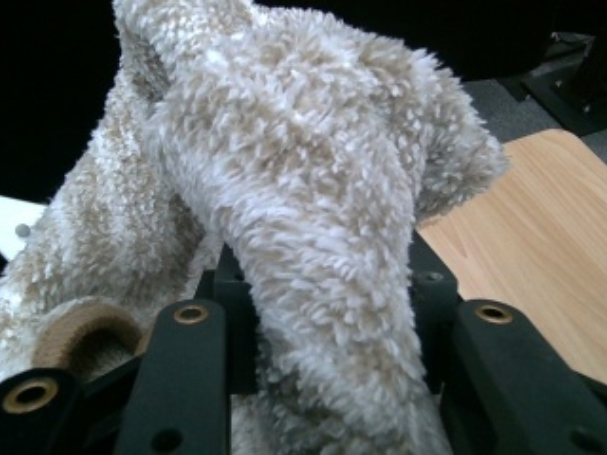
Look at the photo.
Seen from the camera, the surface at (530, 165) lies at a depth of 19.5 inches.
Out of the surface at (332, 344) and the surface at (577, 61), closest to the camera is the surface at (332, 344).
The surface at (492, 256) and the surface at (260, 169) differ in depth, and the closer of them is the surface at (260, 169).
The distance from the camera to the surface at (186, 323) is 2.7 inches.
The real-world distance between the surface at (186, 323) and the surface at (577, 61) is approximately 70.6 inches.
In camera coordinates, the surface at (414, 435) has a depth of 2.8 inches.
